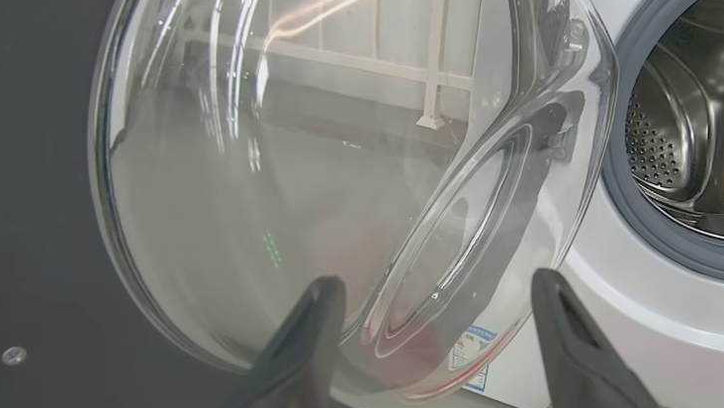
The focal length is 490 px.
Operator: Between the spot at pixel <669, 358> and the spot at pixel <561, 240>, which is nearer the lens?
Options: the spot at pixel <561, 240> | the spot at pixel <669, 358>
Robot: the spot at pixel <561, 240>
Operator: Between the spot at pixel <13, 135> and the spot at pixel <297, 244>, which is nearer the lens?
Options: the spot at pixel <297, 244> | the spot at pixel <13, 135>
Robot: the spot at pixel <13, 135>
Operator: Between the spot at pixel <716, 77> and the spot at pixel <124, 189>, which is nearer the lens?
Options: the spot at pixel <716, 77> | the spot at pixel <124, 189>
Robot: the spot at pixel <124, 189>
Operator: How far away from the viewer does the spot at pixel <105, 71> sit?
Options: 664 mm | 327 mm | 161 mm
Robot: 161 mm
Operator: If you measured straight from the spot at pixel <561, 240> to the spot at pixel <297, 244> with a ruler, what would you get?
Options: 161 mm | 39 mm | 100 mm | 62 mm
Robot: 161 mm
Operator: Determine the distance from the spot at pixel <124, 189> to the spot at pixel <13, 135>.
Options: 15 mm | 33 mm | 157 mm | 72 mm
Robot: 33 mm
